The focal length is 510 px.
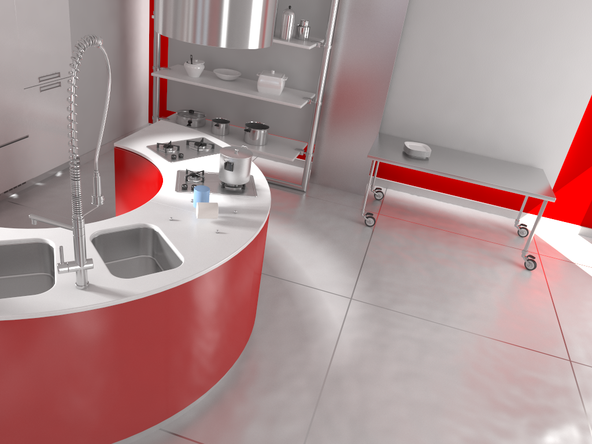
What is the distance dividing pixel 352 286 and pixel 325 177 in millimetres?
1790

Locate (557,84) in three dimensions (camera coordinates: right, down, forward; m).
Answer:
(2.27, -1.19, 4.44)

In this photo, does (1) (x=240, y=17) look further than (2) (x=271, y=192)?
No

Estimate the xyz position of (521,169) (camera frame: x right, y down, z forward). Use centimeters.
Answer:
(204, -47, 462)

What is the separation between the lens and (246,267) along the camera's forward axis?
2540mm

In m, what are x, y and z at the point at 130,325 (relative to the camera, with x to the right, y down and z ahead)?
(-0.66, 0.41, 2.03)

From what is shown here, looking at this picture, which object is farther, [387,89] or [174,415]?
[387,89]

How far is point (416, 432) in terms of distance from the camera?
2699 millimetres

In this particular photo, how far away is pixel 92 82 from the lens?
4.86m

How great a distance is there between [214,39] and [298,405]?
6.38 ft

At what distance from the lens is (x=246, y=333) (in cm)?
289

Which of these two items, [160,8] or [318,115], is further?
[318,115]

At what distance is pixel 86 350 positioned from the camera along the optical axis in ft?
6.48

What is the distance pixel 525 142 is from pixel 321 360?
118 inches

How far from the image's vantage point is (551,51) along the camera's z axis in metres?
4.35

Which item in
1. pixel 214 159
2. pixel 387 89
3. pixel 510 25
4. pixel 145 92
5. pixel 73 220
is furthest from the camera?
pixel 145 92

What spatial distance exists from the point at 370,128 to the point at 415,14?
1.08m

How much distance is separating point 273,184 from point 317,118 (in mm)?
842

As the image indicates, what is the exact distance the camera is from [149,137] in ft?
11.3

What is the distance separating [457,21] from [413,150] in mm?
1178

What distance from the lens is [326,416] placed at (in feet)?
8.88

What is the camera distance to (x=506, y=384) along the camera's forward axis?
3.12m

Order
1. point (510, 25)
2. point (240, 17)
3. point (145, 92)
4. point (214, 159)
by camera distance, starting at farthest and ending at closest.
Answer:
point (145, 92)
point (510, 25)
point (214, 159)
point (240, 17)
